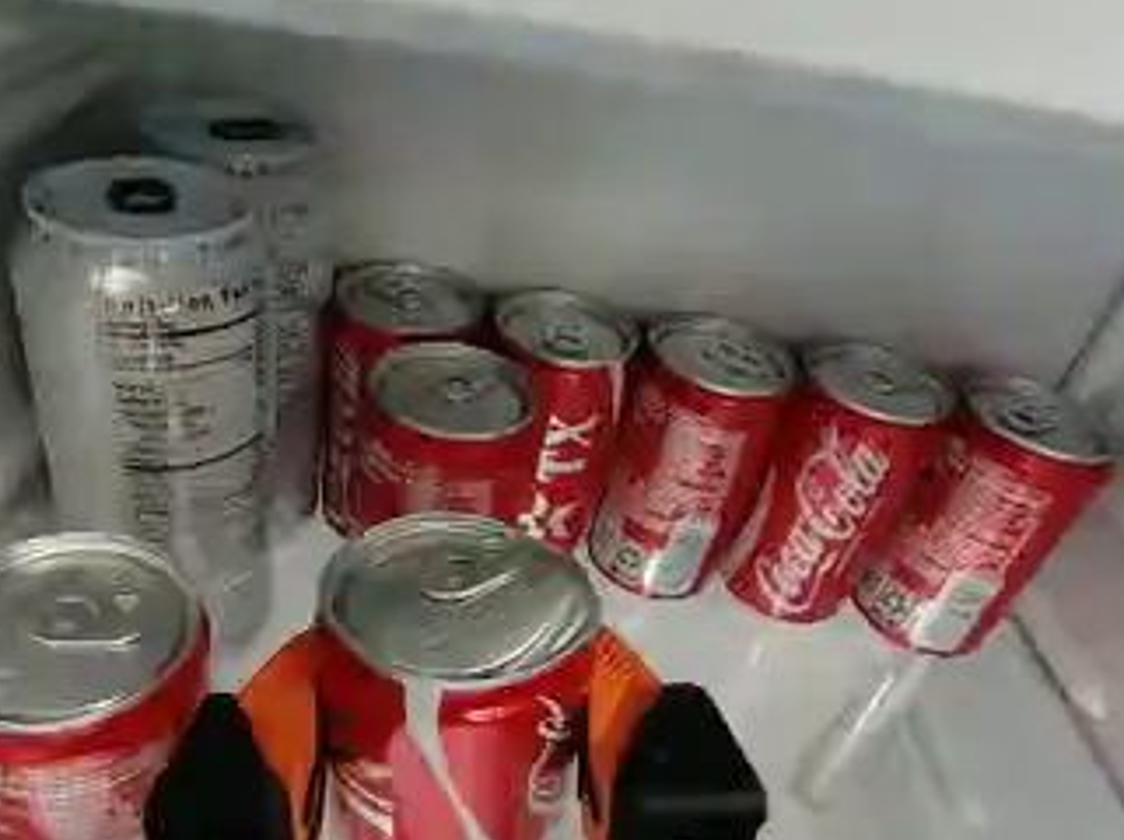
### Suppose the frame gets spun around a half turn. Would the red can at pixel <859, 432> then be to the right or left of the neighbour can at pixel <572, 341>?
left

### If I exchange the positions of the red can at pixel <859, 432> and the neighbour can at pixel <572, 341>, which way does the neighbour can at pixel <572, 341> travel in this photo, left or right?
right

